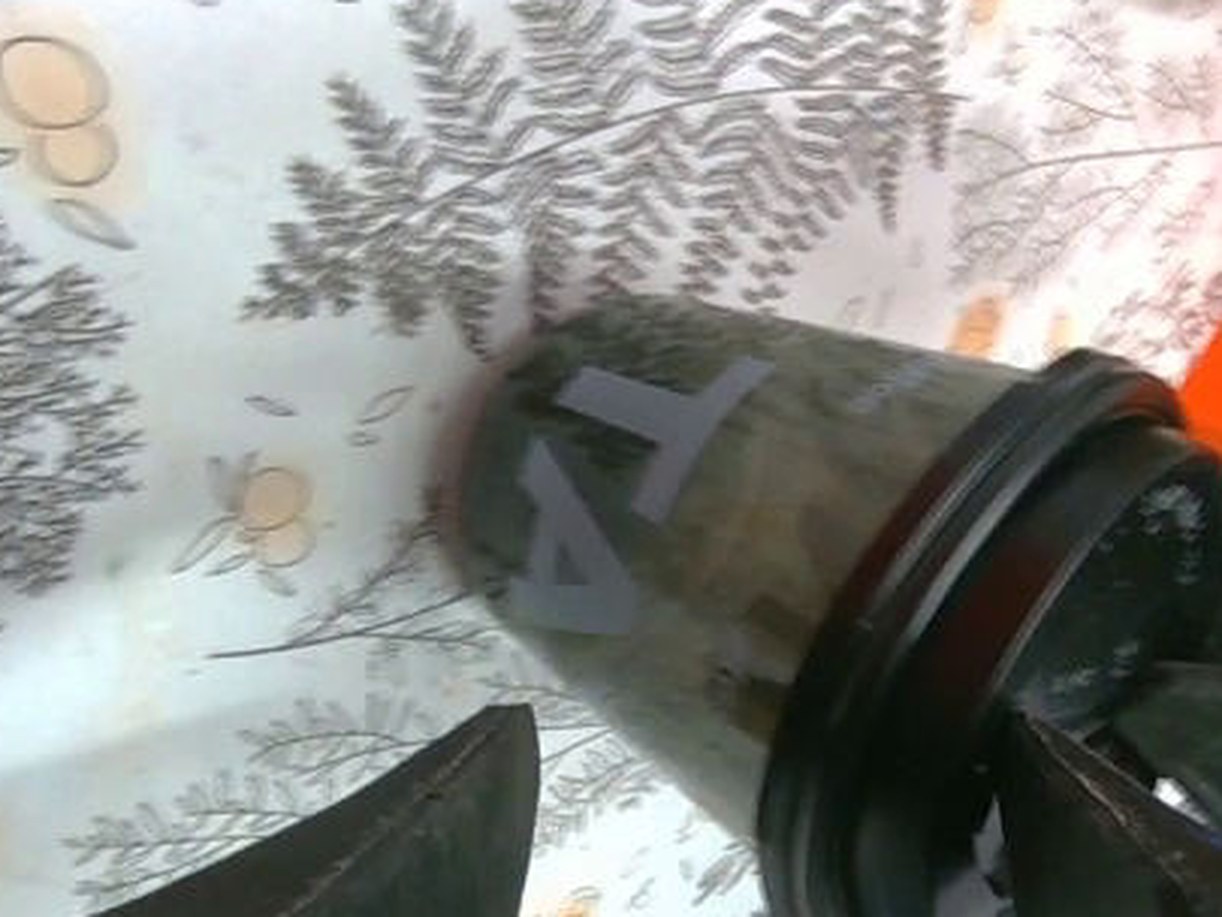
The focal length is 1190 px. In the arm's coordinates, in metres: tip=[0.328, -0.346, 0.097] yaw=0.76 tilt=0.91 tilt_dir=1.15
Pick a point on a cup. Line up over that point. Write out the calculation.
Cup: at (692, 538)
Going straight down, the gripper lands at: (765, 739)
Gap right in the picture ≈ 0.009 m (measured in the arm's xy plane; from this camera angle, the point appears left of the landing spot)
Gap up in the picture ≈ 0.018 m
Picture right, in the arm's axes = (cos(yaw), sin(yaw)) = (cos(0.76), sin(0.76)) = (0.725, 0.689)
Picture up, in the arm's axes = (-sin(yaw), cos(yaw)) = (-0.689, 0.725)
Move = gap right × picture right + gap up × picture up = 0.009 × (0.725, 0.689) + 0.018 × (-0.689, 0.725) = (-0.006, 0.019) m
Target = tip + move = (0.328, -0.346) + (-0.006, 0.019) = (0.322, -0.327) m
Length of the move = √((-0.006)² + 0.019²) = 0.01992 m
Lined up before the move (within 0.02 m)? 0.01992 < 0.02, so yes
